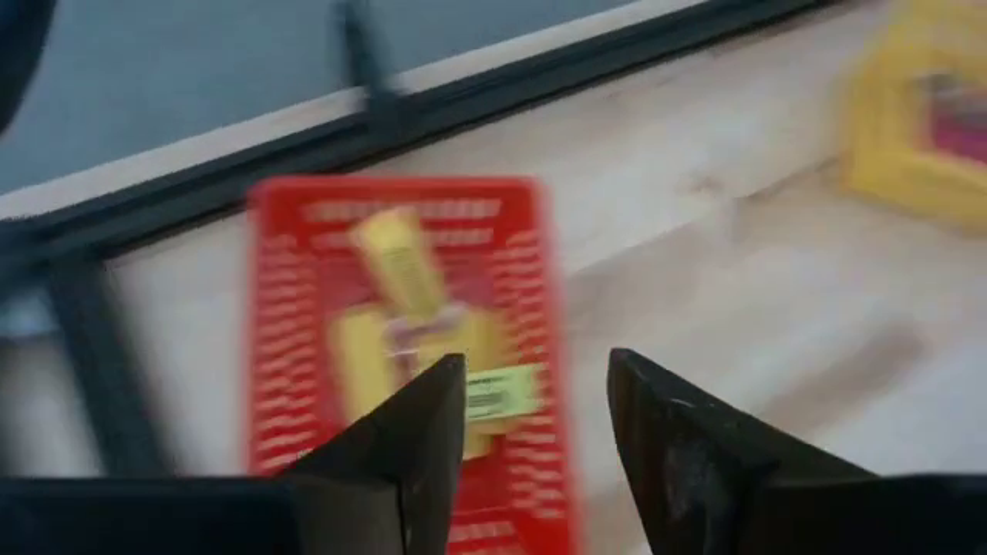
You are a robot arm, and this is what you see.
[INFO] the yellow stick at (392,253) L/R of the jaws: Left
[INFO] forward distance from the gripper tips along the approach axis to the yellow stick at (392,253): 95 mm
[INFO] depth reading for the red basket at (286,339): 198 mm
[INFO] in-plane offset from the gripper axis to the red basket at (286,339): Left 94 mm, down 34 mm
